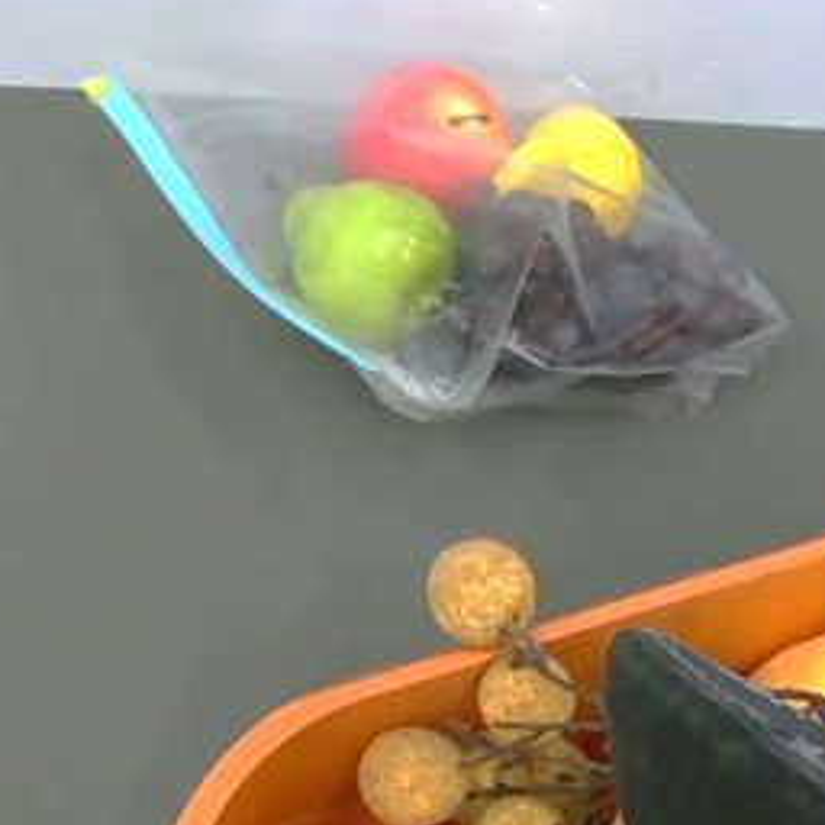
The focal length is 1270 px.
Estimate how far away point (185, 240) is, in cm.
64.7
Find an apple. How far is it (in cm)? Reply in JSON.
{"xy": [430, 133], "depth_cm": 57.5}
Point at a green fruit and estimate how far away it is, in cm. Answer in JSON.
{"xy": [372, 246], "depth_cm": 54.2}
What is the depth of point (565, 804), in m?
0.326
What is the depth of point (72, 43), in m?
0.697
